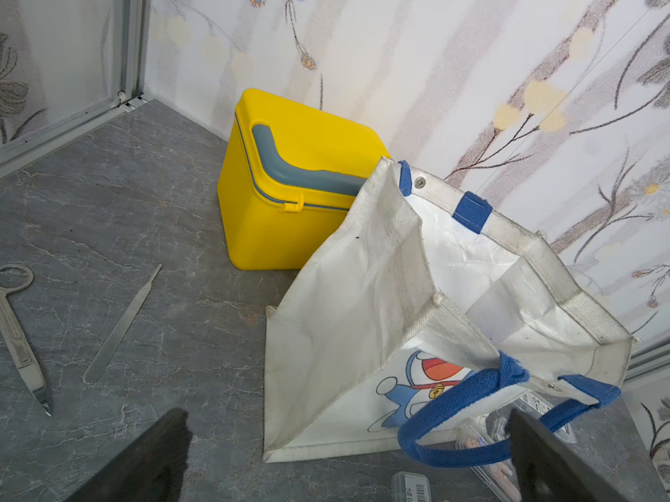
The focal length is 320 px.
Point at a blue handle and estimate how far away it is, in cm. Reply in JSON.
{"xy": [492, 379], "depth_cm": 19.5}
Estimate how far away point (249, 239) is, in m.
0.353
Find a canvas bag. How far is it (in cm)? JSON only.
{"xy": [432, 316], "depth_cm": 17.6}
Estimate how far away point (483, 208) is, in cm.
37.9
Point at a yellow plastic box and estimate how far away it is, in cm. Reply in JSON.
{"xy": [300, 161], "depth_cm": 32.6}
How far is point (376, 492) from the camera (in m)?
0.321
